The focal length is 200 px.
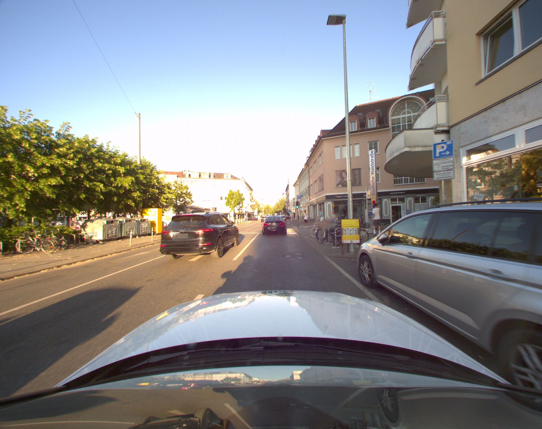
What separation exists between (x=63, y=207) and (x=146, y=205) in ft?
24.7

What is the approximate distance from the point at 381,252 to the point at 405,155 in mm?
6450

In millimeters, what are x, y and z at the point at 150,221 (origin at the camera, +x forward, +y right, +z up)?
(18368, -11223, -720)

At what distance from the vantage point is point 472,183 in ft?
22.7

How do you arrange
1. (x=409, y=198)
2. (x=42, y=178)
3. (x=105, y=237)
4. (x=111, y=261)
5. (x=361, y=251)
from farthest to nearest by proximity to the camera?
(x=409, y=198) > (x=105, y=237) > (x=42, y=178) > (x=111, y=261) > (x=361, y=251)

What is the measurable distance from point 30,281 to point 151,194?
15.1 metres

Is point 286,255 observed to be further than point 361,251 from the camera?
Yes

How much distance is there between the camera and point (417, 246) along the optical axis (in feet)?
9.20

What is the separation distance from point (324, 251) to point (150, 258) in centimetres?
690

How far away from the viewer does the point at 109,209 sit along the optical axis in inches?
615

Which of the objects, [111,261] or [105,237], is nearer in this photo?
[111,261]

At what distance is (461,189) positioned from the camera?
697 centimetres

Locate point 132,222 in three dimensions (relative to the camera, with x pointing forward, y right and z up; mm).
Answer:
(15538, -10895, -731)

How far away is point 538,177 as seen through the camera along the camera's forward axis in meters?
10.8

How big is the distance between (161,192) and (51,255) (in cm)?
1322

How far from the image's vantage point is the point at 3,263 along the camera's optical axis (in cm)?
777

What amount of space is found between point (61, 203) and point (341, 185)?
24992mm

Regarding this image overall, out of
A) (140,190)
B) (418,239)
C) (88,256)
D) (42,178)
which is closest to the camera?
(418,239)

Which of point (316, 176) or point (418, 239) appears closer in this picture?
point (418, 239)

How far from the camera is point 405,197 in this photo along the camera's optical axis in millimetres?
22860

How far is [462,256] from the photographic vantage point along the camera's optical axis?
2.14m

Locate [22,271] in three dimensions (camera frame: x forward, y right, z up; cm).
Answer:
(664, -825, -187)

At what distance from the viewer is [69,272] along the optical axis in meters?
6.44
